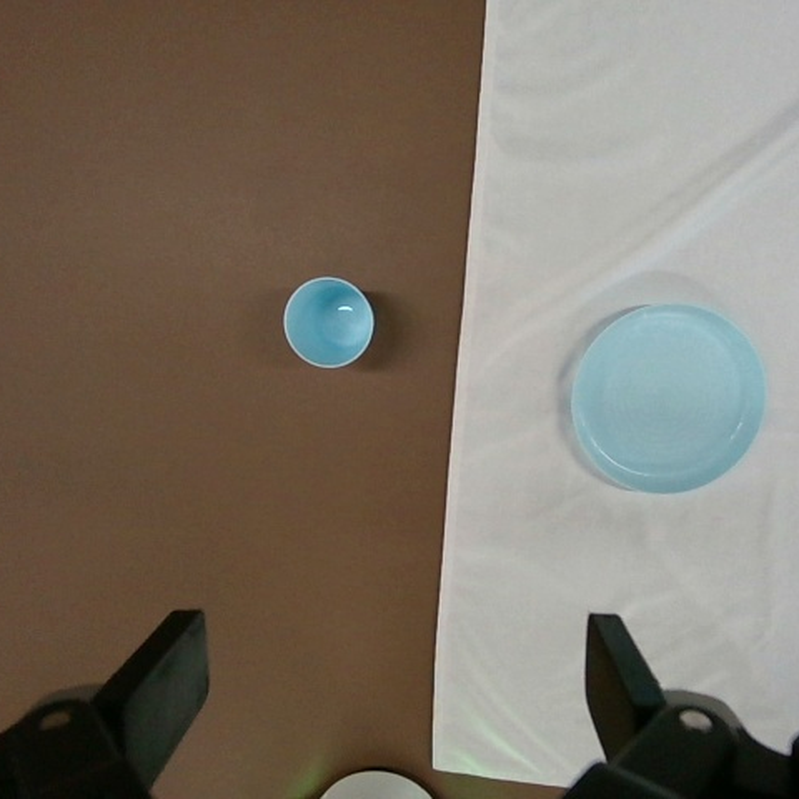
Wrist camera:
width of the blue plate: 18.7cm
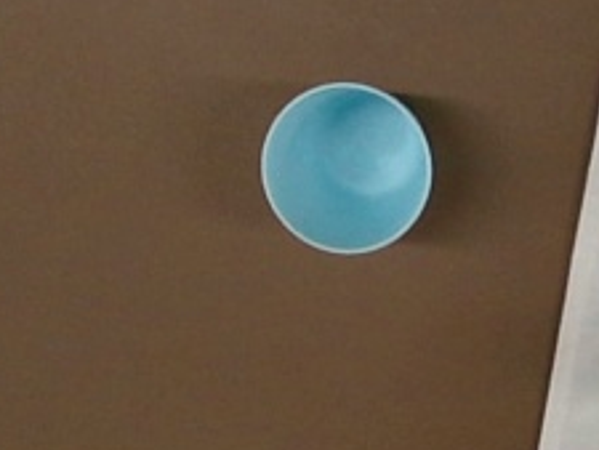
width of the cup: 8.7cm
